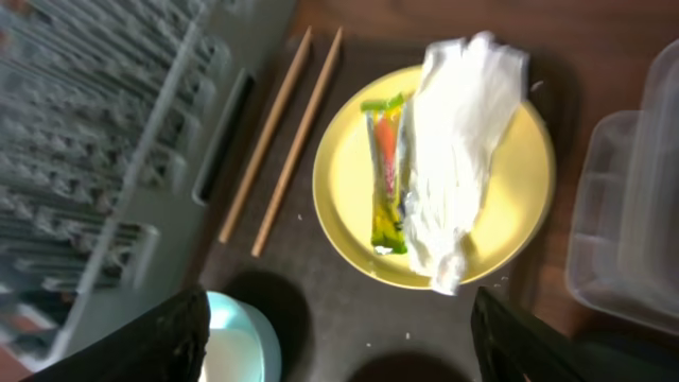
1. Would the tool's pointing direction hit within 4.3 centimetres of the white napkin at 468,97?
no
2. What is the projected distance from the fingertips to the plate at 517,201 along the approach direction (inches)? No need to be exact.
Looks like 6 inches.
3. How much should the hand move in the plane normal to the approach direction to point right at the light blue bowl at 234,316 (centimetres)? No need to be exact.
It's 8 centimetres left and 14 centimetres down in the gripper's frame.
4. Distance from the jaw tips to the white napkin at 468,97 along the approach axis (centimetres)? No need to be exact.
Still 19 centimetres.
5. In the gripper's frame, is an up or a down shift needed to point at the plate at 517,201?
In the tool frame, pointing straight at the plate at 517,201 requires the gripper to move down.
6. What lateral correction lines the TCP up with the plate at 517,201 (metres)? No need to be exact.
0.13 metres right, more or less.
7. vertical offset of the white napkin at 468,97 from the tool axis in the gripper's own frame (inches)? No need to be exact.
The gripper's vertical error to the white napkin at 468,97, expressed in its own frame, is 1 inch up.
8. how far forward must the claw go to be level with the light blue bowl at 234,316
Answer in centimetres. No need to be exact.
Still 14 centimetres.
